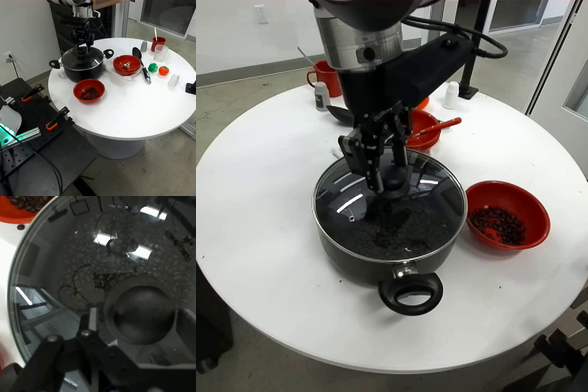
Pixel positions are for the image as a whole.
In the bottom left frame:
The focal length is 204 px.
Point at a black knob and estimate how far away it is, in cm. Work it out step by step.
Position in the image: (145, 315)
Edges: (125, 291), (161, 339)
Size in pixels = √((161 − 125)² + (339 − 291)²) = 60 px
Actual size ≈ 4.7 cm
Distance from the camera = focal length × actual size ÷ size in pixels = 204 × 4.7 ÷ 60 = 16.0 cm
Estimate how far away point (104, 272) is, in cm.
28.2
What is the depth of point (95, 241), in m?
0.274
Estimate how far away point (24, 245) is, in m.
0.191
